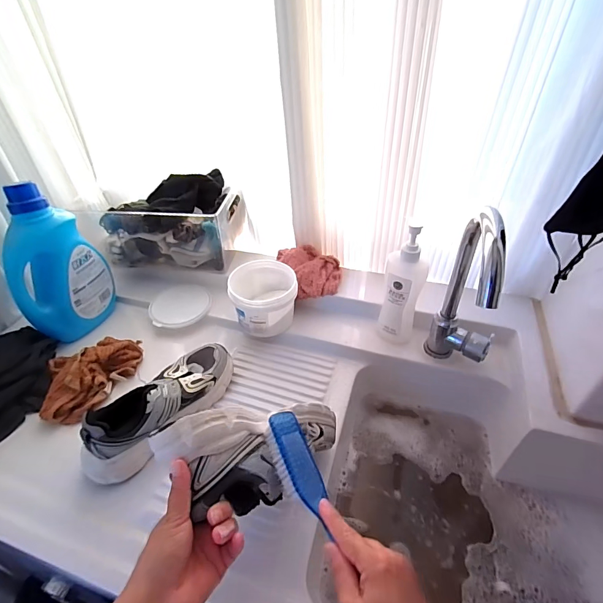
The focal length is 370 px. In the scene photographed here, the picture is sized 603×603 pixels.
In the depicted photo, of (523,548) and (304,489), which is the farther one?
(523,548)

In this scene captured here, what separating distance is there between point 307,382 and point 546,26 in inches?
22.59

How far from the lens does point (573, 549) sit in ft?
1.661

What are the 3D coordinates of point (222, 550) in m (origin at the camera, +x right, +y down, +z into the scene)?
(-0.077, 0.243, 0.358)

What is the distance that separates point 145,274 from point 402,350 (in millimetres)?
574

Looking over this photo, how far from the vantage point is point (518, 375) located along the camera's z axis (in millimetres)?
591

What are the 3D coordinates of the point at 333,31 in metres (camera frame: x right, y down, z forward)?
(0.042, -0.358, 0.488)

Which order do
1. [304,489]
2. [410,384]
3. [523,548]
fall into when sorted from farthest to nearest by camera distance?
[410,384] → [523,548] → [304,489]

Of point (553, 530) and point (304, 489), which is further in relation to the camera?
point (553, 530)

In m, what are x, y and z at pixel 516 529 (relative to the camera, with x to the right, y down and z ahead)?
(0.307, 0.326, 0.525)

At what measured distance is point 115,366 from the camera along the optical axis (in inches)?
24.72

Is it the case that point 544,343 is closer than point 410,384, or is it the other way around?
point 544,343

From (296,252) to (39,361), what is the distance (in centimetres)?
48.6

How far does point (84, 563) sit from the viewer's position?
48.0cm

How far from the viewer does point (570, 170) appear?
51.9 cm

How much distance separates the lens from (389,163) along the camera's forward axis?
1.951 ft

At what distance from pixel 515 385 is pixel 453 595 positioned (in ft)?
1.009

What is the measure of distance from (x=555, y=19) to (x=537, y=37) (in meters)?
0.022

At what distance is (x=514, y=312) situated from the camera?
25.67 inches

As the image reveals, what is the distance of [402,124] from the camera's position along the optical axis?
1.802 ft

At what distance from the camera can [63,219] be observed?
632mm

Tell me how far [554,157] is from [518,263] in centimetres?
18.2

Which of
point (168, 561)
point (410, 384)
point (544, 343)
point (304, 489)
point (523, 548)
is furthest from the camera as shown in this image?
point (410, 384)
